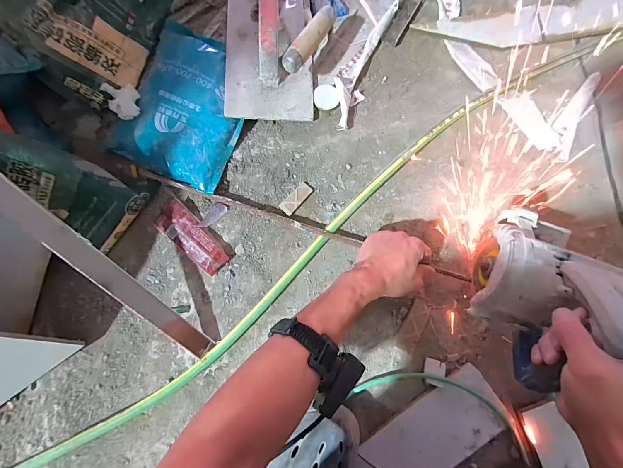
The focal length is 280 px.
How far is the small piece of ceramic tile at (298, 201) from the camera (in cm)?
46.4
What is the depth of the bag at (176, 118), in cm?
46.1
